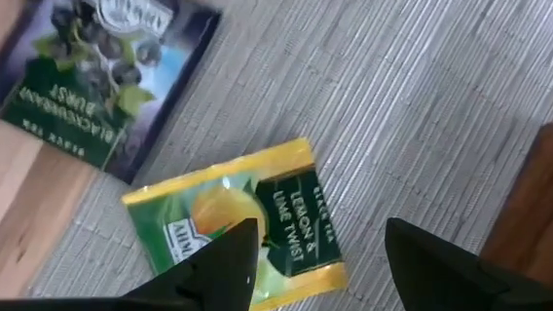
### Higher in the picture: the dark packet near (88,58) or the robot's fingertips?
The dark packet near (88,58)

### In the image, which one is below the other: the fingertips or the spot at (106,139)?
The fingertips

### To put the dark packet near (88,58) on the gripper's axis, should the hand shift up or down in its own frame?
Up

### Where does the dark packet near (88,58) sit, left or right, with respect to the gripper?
Left

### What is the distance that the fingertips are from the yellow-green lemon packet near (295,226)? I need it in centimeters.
2.7 centimeters

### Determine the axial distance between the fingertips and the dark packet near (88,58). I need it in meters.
0.030 meters

